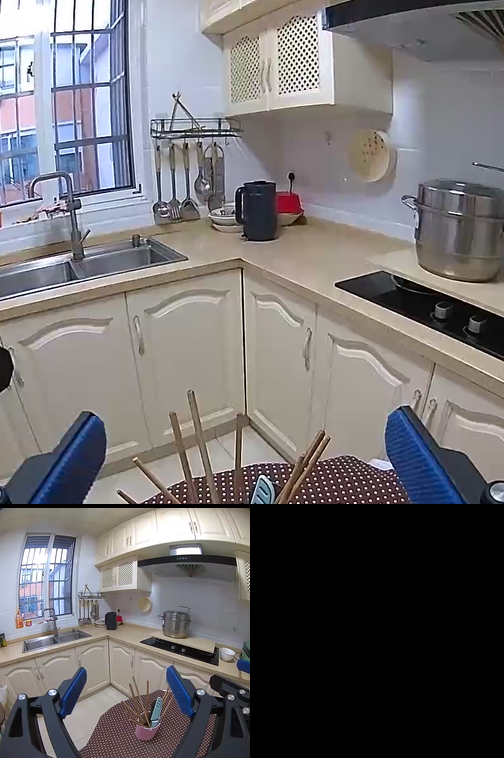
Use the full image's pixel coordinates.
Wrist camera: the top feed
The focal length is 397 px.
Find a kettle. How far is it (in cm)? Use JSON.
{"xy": [260, 210], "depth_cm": 155.1}
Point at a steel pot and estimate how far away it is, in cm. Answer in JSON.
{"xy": [462, 231], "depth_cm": 84.3}
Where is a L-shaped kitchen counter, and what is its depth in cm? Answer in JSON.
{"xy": [308, 257], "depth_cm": 139.0}
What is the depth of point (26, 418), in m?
1.184
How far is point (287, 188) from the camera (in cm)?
189.5
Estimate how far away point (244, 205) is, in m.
1.561
